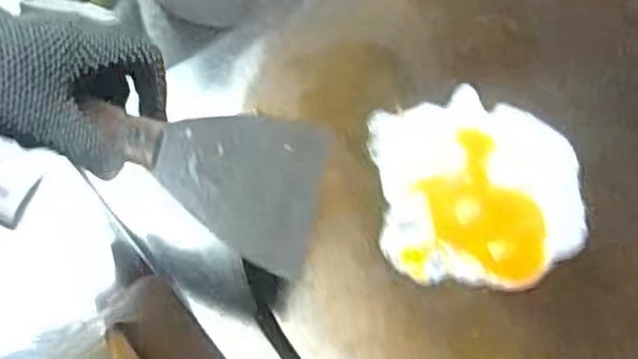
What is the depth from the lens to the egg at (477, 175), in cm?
50.0
